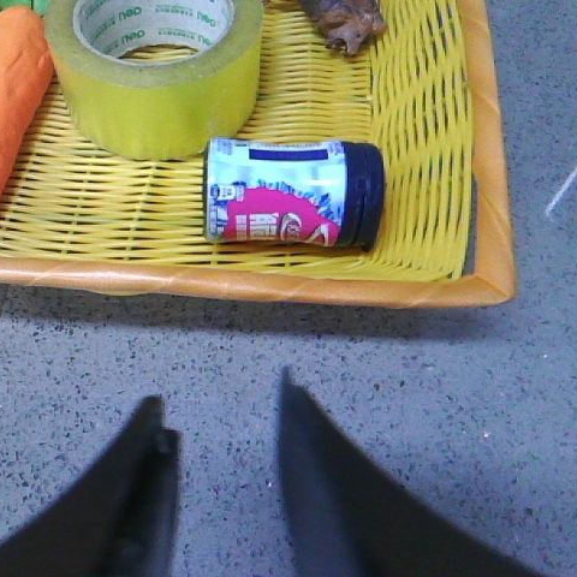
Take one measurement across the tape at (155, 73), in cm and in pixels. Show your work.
Physical size ≈ 10.3 cm
Edge pixels: (58, 79), (259, 79)
Apparent size = 259 - 58 = 201 px
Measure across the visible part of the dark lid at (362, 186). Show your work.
Physical size ≈ 4.5 cm
Edge pixels: (360, 246), (365, 143)
Apparent size = √((365 - 360)² + (246 - 143)²) = 103 px
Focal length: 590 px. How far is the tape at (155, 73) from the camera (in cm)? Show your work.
Distance = focal length · physical size / apparent size = 590 · 10.3 / 201 = 30.2 cm
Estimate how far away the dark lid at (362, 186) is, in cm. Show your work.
Distance = focal length · physical size / apparent size = 590 · 4.5 / 103 = 25.8 cm
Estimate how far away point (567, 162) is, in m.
0.327
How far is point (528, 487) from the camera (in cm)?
24.2
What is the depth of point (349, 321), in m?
0.279
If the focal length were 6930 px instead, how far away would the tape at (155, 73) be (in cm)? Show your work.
Distance = focal length · physical size / apparent size = 6930 · 10.3 / 201 = 355.1 cm
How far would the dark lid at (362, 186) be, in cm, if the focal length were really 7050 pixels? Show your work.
Distance = focal length · physical size / apparent size = 7050 · 4.5 / 103 = 308.0 cm
